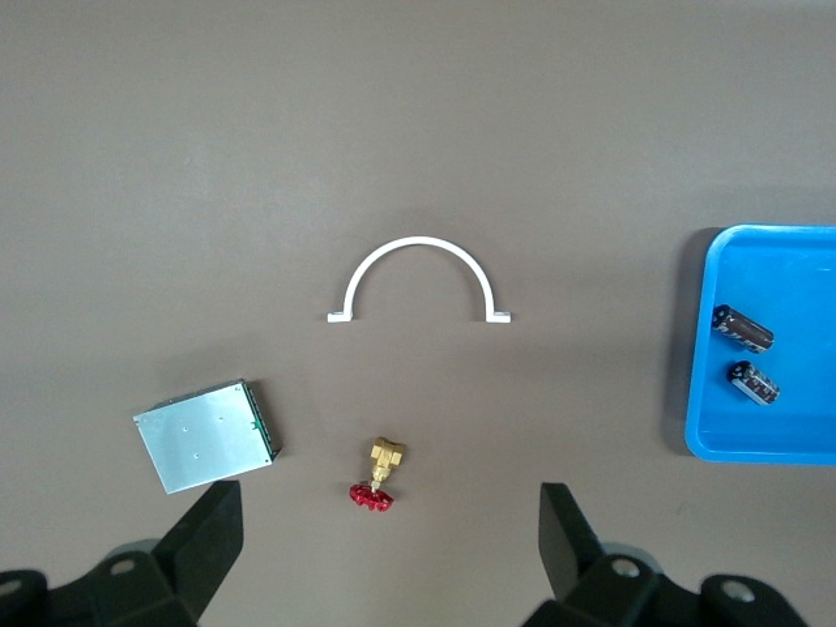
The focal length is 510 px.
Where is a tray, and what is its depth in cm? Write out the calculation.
Pixel: (773, 273)
Endpoints: (760, 225), (760, 461)
Apparent size = 461 - 225 = 236 px
Actual size ≈ 26.2 cm
Depth = focal length · actual size / apparent size = 510 · 26.2 / 236 = 56.6 cm
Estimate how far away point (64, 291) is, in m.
0.571
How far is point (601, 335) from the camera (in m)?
0.573
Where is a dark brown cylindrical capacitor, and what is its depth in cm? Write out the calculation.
Pixel: (738, 327)
Endpoints: (713, 312), (769, 346)
Apparent size = √((769 - 713)² + (346 - 312)²) = 66 px
Actual size ≈ 6.8 cm
Depth = focal length · actual size / apparent size = 510 · 6.8 / 66 = 52.5 cm
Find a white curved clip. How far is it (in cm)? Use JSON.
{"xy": [341, 316], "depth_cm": 54.7}
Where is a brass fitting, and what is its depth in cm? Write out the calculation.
Pixel: (387, 453)
Endpoints: (374, 492), (390, 442)
Apparent size = √((390 - 374)² + (492 - 442)²) = 52 px
Actual size ≈ 6.0 cm
Depth = focal length · actual size / apparent size = 510 · 6.0 / 52 = 58.8 cm
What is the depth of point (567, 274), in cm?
56.3
